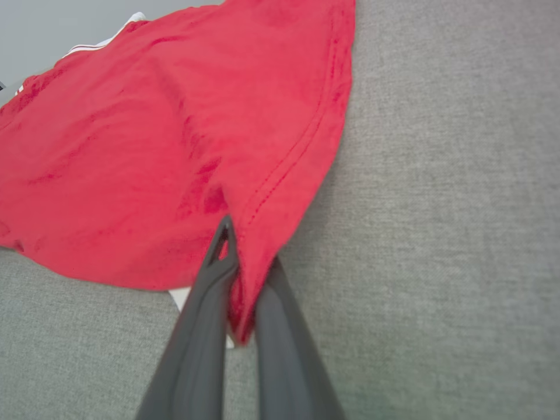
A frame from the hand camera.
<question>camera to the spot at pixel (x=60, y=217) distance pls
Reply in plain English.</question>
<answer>I'd estimate 17.7 centimeters.</answer>
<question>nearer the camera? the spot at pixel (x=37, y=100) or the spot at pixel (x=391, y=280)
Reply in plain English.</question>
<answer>That's the spot at pixel (x=391, y=280).</answer>
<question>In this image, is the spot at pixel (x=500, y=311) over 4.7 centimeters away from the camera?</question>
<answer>yes</answer>
